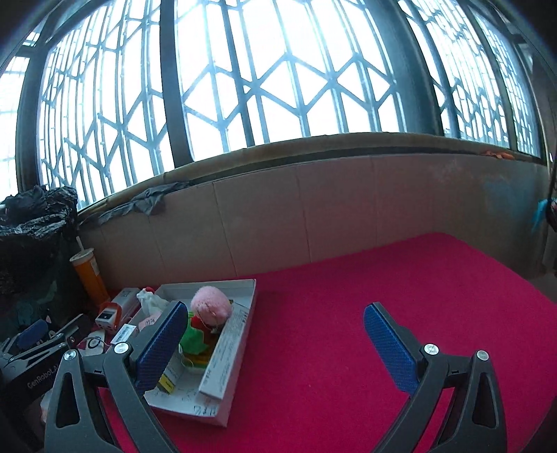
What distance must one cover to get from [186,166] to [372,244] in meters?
0.522

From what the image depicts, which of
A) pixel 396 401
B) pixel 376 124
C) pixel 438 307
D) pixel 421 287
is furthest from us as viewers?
pixel 376 124

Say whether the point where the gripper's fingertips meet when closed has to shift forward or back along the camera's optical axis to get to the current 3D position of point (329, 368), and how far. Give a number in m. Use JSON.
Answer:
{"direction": "forward", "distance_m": 0.119}

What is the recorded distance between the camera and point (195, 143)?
0.626 metres

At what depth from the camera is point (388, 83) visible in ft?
1.894

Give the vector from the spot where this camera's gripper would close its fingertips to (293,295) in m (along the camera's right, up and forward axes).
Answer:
(0.037, -0.076, 0.298)

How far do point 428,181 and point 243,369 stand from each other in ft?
2.110

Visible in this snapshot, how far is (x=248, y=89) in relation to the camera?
22.27 inches

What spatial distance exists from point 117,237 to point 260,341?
485 mm

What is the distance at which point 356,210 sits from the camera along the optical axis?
0.503m

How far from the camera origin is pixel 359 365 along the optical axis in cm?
23.9

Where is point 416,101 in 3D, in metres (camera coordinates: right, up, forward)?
(0.522, 0.514, 0.534)

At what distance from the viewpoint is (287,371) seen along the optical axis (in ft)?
0.847

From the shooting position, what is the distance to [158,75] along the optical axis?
1.709 ft

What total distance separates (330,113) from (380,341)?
73.7 centimetres

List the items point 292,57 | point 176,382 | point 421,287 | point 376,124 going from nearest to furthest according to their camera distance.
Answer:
point 176,382, point 421,287, point 292,57, point 376,124

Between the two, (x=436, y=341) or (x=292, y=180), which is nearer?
(x=436, y=341)

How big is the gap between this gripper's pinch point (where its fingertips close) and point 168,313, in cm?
6.6

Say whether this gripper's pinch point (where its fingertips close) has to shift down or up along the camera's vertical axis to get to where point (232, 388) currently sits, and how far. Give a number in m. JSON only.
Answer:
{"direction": "down", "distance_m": 0.156}

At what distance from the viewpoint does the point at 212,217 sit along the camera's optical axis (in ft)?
1.609

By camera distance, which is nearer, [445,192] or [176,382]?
[176,382]

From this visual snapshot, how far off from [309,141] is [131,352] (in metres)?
0.528

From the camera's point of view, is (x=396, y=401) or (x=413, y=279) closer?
(x=396, y=401)

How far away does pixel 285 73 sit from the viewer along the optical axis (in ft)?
1.864

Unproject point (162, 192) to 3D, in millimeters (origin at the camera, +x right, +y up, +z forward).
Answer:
(-276, 118, 462)

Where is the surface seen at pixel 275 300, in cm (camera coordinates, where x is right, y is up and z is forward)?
(0.1, -12.1, 42.6)

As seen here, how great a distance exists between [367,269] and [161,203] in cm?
50.7
